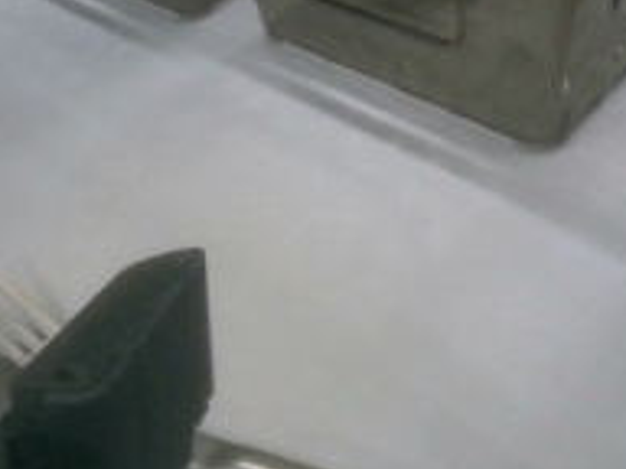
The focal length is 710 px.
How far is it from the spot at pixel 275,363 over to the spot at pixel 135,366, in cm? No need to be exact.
13 centimeters.

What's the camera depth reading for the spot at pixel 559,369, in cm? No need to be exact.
18 centimeters.

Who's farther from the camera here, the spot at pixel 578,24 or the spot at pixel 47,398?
The spot at pixel 578,24.

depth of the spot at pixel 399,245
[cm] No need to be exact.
22 centimeters.

